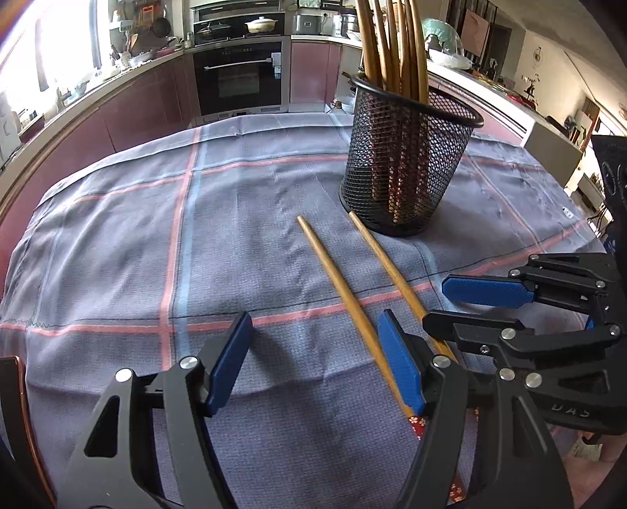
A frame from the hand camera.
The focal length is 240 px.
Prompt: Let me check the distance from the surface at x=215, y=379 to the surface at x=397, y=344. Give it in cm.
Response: 7.1 cm

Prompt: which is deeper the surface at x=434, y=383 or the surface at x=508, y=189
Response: The surface at x=508, y=189

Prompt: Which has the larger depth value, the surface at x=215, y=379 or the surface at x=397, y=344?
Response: The surface at x=397, y=344

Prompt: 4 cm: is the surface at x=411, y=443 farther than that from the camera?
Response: Yes

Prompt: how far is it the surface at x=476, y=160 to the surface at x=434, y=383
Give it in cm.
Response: 32.5 cm

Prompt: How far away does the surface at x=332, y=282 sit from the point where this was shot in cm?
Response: 14.3 cm

